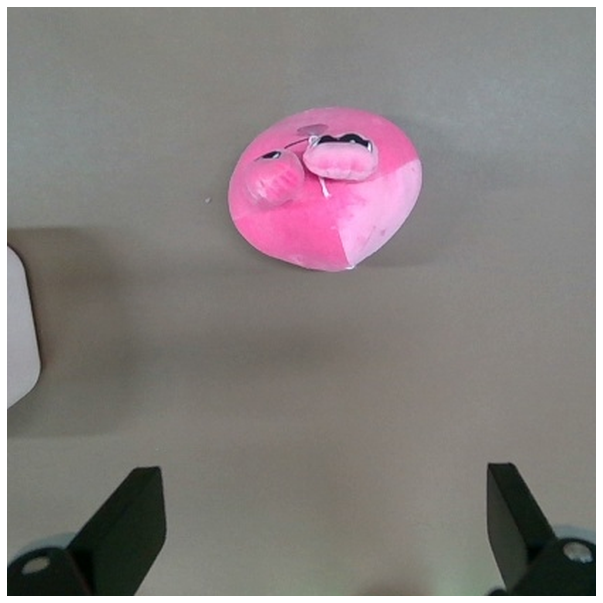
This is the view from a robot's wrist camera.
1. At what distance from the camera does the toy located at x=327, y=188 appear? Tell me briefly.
It's roughly 45.2 cm from the lens.
